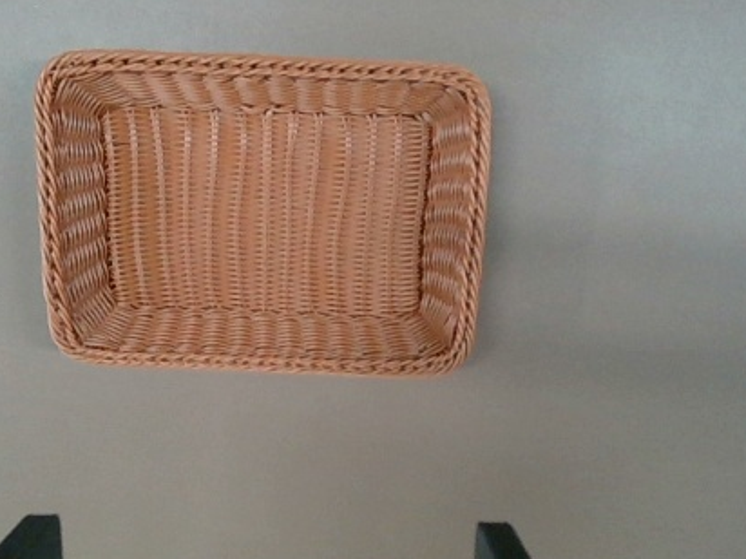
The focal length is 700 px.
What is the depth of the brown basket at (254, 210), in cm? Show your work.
True size ≈ 34.6 cm
Edge pixels: (39, 204), (484, 221)
Apparent size = sqrt((484 - 39)^2 + (221 - 204)^2) = 445 px
Depth = focal length * true size / apparent size = 700 * 34.6 / 445 = 54.4 cm
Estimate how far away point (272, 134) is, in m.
0.589
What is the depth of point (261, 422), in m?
0.651
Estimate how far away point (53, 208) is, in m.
0.546
